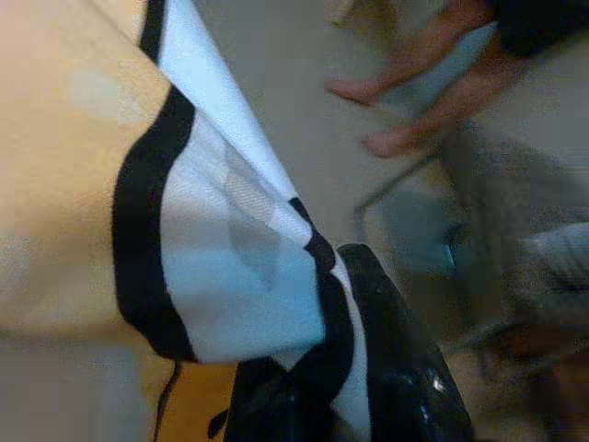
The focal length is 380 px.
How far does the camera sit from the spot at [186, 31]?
2.8 inches
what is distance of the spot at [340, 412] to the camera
2.3 inches
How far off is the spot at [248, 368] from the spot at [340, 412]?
0.7 inches
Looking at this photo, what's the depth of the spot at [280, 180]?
3.2 inches
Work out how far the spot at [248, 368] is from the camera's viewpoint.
2.5 inches
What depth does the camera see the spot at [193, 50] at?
2.8 inches
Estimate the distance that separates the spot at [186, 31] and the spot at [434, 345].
2.9 inches
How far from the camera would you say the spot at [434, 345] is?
2.6 inches
